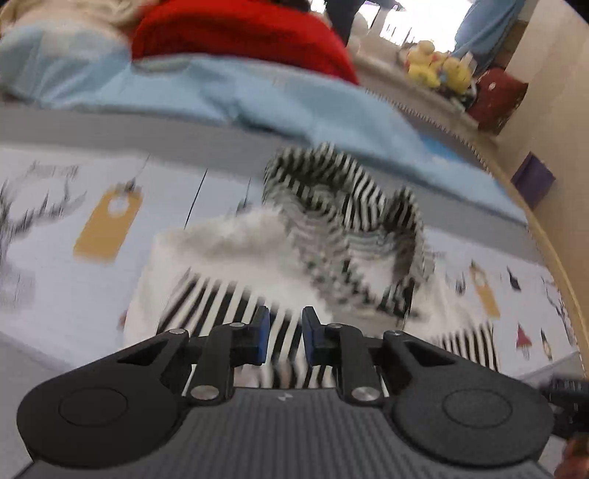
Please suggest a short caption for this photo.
Gripper facing a crumpled striped garment
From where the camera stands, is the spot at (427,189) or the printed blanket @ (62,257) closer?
Between the spot at (427,189) and the printed blanket @ (62,257), the one that comes first in depth is the printed blanket @ (62,257).
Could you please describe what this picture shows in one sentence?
A cream garment with black and white striped parts lies crumpled on a printed sheet, with black gripper jaws in the foreground and red and light blue fabric behind.
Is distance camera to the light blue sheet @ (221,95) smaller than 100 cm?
Yes
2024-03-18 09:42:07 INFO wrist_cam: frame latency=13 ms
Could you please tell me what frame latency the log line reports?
The reported frame latency is 13 ms.
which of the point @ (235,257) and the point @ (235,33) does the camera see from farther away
Of the point @ (235,257) and the point @ (235,33), the more distant from the viewpoint is the point @ (235,33).
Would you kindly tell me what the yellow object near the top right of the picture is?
It looks like a yellow plush toy.
